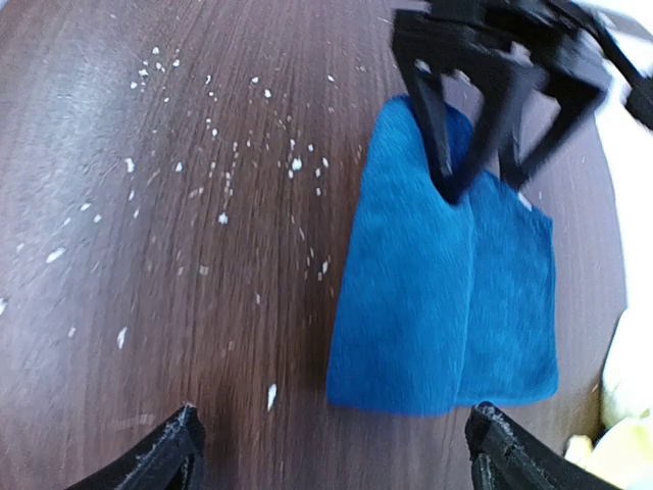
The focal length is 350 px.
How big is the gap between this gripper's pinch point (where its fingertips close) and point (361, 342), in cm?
3.7

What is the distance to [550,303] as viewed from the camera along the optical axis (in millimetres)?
224

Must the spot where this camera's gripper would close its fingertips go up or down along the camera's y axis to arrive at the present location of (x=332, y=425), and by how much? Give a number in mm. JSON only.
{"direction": "down", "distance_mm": 28}

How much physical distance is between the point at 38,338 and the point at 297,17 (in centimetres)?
21.2

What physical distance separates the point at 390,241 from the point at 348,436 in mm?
92

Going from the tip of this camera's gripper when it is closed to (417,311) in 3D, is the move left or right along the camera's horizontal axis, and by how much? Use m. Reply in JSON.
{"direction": "right", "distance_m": 0.030}

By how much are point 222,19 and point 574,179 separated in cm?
38.7

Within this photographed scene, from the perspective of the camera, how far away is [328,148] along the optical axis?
0.170m

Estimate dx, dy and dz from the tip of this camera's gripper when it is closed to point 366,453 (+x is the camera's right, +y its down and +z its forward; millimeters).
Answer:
(15, 48, 54)

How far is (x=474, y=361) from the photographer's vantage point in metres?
0.177

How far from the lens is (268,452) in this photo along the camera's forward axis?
0.126 metres

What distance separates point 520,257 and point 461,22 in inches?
6.53

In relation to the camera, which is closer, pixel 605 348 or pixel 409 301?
pixel 409 301

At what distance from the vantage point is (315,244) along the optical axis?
0.156m

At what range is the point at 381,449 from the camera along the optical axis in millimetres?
150

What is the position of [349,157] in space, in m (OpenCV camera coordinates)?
(0.009, -0.044, 0.175)

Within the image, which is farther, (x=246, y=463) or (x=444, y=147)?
(x=444, y=147)

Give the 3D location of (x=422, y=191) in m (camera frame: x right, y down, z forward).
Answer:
(0.038, -0.022, 0.141)

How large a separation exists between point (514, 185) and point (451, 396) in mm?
127

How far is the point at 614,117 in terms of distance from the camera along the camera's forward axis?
16.57 inches

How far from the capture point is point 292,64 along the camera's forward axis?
0.170 m

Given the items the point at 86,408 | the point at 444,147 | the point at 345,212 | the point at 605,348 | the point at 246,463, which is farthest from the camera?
the point at 605,348

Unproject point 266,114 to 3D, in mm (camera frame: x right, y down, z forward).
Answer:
(-31, -61, 157)

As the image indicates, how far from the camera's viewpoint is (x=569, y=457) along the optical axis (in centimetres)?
22.8

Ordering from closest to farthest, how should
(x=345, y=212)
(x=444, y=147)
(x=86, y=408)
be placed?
(x=86, y=408), (x=444, y=147), (x=345, y=212)

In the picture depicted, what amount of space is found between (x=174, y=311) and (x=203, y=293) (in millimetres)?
14

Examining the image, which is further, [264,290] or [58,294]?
[264,290]
